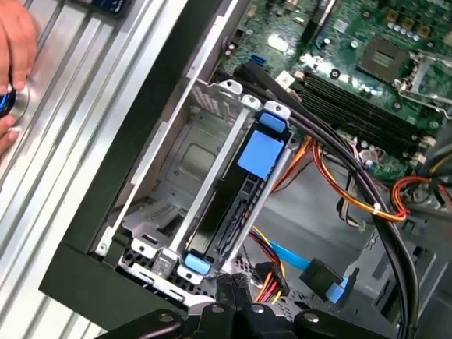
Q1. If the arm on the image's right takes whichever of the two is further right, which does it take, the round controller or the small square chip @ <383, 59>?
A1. the small square chip

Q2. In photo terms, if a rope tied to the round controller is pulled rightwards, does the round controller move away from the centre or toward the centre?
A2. toward the centre

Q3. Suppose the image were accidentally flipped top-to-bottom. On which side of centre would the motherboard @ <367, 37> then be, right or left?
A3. right

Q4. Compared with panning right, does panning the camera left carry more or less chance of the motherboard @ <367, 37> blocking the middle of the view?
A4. less

